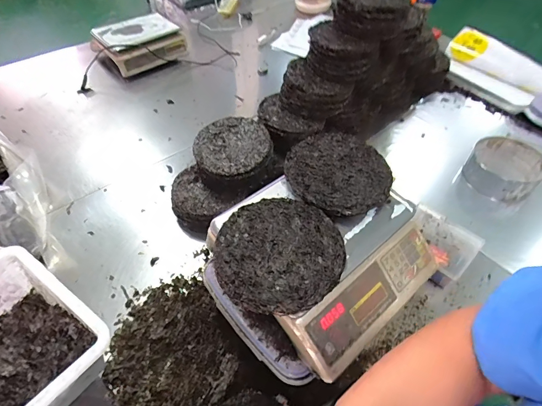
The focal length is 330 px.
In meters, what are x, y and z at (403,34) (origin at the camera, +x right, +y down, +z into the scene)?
(0.413, -0.527, 1.044)

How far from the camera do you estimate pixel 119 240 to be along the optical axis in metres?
0.92

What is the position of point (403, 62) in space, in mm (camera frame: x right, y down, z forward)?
(468, -497, 1183)

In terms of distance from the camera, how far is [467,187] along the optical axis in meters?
1.05

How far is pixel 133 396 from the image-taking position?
2.204ft

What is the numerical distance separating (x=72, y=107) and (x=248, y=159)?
89.3 centimetres

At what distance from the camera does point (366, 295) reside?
0.58 meters

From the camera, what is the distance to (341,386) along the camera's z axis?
684 millimetres

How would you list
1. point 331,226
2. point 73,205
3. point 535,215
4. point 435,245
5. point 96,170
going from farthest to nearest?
point 535,215, point 96,170, point 73,205, point 435,245, point 331,226

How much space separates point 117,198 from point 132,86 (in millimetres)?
622

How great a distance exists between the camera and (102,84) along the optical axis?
1.41 m

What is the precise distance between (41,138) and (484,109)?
1.65 meters

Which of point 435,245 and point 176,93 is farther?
point 176,93

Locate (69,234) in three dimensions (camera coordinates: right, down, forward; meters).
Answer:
(-0.565, 0.089, 0.935)

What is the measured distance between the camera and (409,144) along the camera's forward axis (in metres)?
1.35

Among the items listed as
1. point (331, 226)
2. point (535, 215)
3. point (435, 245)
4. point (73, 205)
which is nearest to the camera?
point (331, 226)

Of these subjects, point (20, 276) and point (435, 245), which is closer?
point (20, 276)

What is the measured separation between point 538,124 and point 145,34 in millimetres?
1499

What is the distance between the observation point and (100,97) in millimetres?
1355

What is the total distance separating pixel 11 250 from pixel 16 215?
31.5 centimetres

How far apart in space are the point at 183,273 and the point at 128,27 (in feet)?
3.80

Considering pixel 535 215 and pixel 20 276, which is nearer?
pixel 20 276

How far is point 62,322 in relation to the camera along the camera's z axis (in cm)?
52.7
